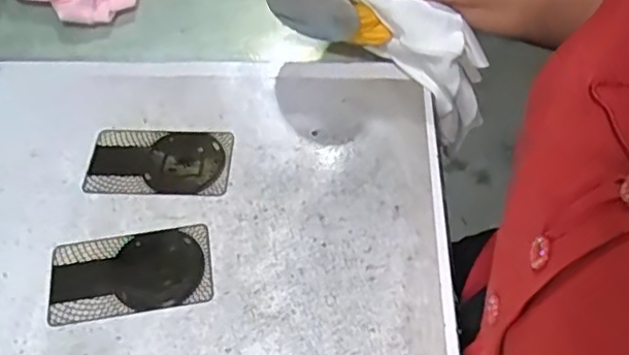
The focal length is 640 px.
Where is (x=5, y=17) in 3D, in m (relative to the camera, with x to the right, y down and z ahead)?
(-0.241, -0.125, 0.497)

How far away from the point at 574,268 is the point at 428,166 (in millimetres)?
179

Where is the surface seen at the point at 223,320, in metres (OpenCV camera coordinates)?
(-0.047, 0.074, 0.329)

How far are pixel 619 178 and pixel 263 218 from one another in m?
0.205

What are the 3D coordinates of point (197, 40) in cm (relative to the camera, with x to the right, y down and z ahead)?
(-8.4, -9.8, 46.0)

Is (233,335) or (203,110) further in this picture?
(203,110)

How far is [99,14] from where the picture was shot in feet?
1.563

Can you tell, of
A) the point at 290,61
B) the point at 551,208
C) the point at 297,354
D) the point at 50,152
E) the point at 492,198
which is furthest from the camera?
the point at 492,198

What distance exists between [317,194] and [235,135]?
0.069 meters

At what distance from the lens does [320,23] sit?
0.418 metres

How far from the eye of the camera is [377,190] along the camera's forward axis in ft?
1.230

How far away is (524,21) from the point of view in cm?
44.4

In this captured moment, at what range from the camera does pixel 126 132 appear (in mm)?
408

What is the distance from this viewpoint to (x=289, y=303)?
333 mm

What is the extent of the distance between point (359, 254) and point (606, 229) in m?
0.166

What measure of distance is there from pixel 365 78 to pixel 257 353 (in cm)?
20.0

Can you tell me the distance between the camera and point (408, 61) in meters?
0.415

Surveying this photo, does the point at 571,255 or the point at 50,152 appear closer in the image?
the point at 571,255

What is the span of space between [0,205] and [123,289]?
4.02 inches

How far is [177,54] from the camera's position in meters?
0.451

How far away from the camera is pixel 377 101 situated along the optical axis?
0.418 m

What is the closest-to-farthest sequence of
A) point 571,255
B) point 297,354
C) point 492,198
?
1. point 571,255
2. point 297,354
3. point 492,198

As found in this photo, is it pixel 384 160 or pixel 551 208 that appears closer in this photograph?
pixel 551 208
